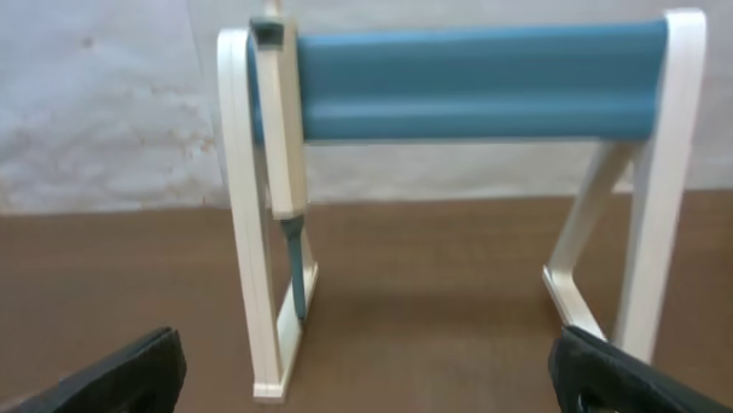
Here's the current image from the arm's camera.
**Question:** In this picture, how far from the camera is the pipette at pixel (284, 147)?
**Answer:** Approximately 24.7 cm.

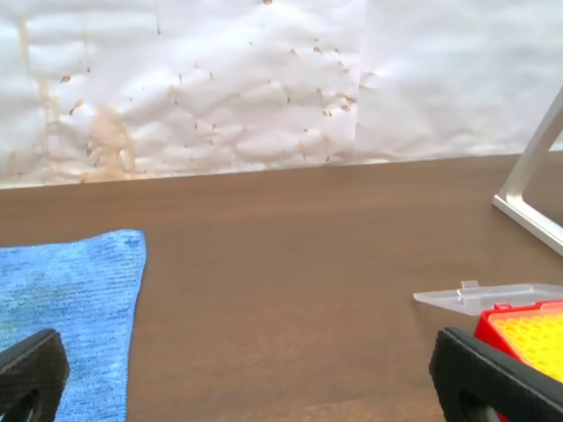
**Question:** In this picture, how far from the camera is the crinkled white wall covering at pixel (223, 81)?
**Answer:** Approximately 55.7 cm.

